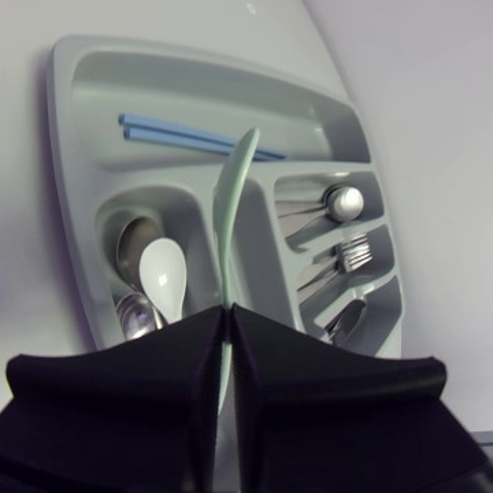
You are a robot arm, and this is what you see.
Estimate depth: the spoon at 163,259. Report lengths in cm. 16.3 centimetres
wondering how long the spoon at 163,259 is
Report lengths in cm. 4.2 centimetres
